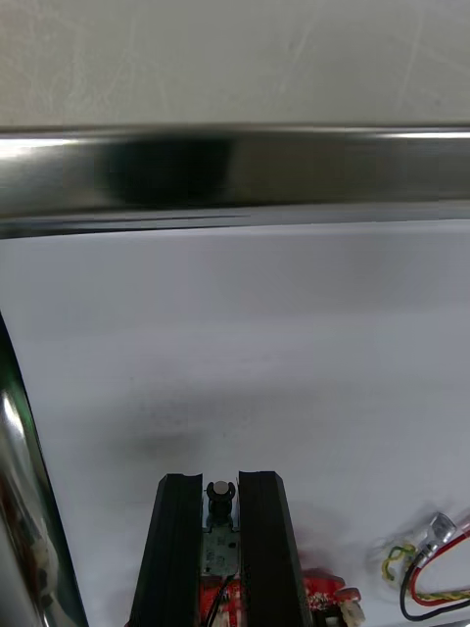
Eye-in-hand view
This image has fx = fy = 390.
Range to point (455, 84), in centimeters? 8.8
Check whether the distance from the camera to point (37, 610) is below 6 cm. No.
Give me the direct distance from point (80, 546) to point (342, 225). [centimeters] 13.2
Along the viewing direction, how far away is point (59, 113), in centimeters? 7.8
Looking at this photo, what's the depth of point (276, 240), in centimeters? 9.4
